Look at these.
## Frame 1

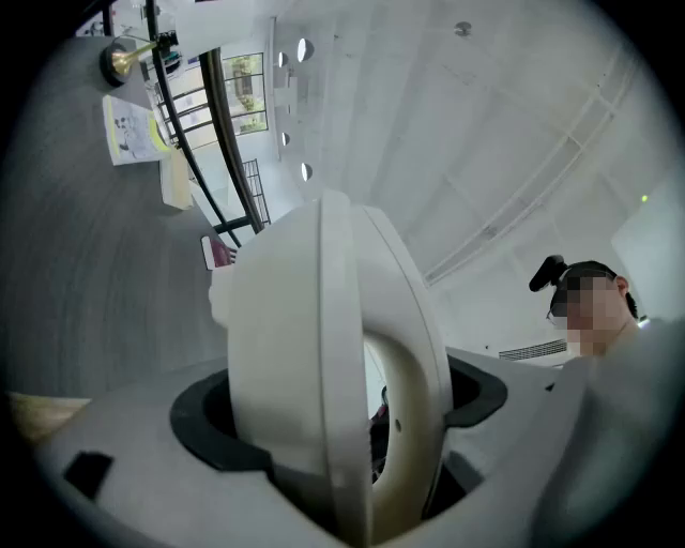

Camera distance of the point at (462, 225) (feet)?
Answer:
7.2
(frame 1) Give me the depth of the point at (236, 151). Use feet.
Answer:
1.9
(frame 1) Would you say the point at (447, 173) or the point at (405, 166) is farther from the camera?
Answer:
point at (405, 166)
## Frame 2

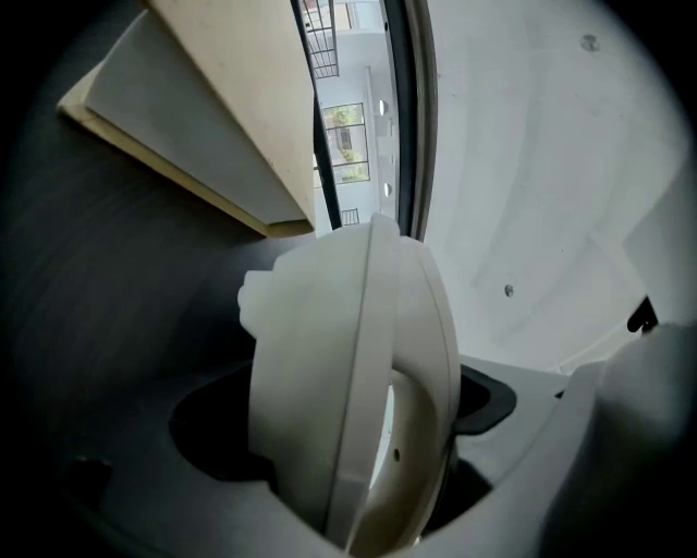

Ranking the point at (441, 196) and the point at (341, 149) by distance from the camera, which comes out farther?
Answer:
point at (341, 149)
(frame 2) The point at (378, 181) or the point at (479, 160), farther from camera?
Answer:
point at (378, 181)
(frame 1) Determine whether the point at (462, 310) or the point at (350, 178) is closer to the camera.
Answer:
point at (462, 310)
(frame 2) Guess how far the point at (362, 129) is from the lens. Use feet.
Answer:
16.3
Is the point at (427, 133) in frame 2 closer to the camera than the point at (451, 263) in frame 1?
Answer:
Yes.
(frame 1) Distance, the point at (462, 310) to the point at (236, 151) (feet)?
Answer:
11.6
